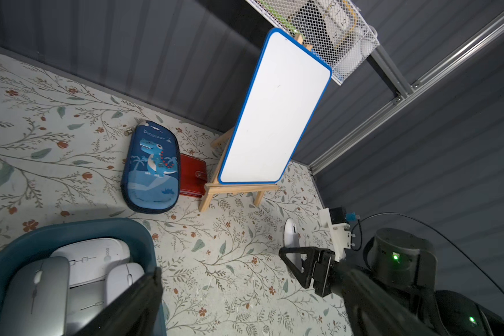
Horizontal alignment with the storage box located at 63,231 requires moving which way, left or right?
The storage box located at 63,231 lies to the gripper's left.
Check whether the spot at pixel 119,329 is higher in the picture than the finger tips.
No.
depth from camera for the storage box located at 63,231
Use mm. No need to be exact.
Relative to the camera, the storage box located at 63,231 sits at a depth of 262 mm.
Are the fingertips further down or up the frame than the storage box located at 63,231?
In the frame, the fingertips appear further down.
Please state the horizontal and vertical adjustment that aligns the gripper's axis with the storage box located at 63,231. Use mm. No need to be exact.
To line the gripper up with the storage box located at 63,231 in its own frame, it should move 253 mm to the left and 98 mm down.
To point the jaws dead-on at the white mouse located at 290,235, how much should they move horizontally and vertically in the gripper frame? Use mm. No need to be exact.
The in-plane displacement from the gripper axis to the white mouse located at 290,235 amounts to 83 mm to the right and 196 mm down.
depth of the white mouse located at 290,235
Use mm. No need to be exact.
Relative to the camera, the white mouse located at 290,235 sits at a depth of 390 mm.
